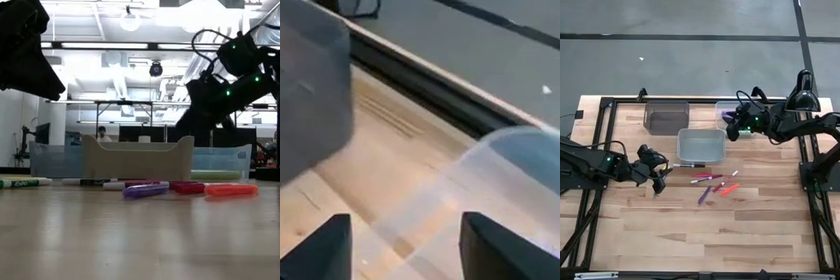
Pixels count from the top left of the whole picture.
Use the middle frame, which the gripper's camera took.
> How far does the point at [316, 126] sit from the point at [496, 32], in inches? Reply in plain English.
71.4 inches
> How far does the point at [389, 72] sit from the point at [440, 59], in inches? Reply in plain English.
60.8 inches
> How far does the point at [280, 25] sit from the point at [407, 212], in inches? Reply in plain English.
7.6 inches
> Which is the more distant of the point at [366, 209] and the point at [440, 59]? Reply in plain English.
It would be the point at [440, 59].
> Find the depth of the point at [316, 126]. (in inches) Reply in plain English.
10.9 inches from the camera.
